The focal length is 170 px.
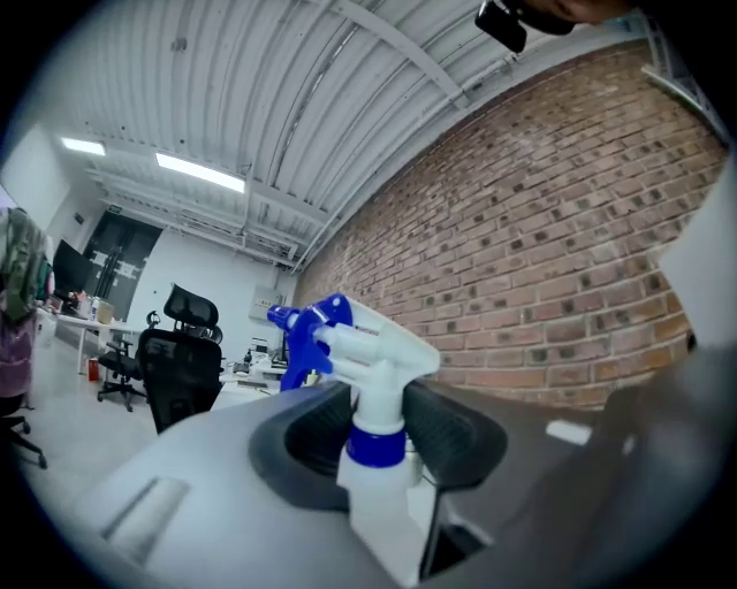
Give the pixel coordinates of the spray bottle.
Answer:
[371,381]

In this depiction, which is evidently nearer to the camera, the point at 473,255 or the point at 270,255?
the point at 473,255

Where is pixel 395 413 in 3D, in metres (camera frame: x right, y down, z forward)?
(0.013, 0.064, 0.081)

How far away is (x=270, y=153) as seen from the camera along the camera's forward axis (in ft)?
4.531

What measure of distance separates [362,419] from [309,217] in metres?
2.442

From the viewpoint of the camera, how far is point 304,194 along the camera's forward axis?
78.34 inches

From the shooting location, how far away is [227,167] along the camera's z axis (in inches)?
56.11

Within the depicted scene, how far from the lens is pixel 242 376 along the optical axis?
1014mm

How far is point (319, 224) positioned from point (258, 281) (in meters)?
1.607

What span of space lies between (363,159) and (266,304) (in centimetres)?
269.0

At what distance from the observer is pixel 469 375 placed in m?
0.474

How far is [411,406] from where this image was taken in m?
0.081

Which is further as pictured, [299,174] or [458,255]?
[299,174]

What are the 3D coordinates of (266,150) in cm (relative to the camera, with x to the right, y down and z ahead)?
(-108.1, -150.1, 133.7)

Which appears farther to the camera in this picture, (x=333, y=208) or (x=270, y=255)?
(x=270, y=255)

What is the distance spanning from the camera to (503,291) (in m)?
0.466

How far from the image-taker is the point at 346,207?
1.999 metres

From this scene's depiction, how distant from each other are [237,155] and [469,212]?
2.310 meters
